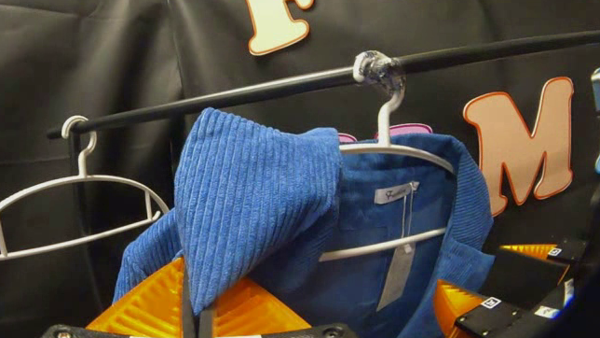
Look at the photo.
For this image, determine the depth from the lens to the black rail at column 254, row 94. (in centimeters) The depth of the black rail at column 254, row 94 is 22.4 centimeters.
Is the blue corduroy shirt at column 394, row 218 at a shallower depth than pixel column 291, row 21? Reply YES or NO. YES
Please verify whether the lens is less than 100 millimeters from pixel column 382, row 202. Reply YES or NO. NO
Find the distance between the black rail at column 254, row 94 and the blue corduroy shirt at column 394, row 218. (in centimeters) The real-world distance between the black rail at column 254, row 94 and the blue corduroy shirt at column 394, row 218 is approximately 16.4 centimeters.
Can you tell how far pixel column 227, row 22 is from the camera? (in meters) From where the picture was taken, pixel column 227, row 22 is about 0.608 meters away.
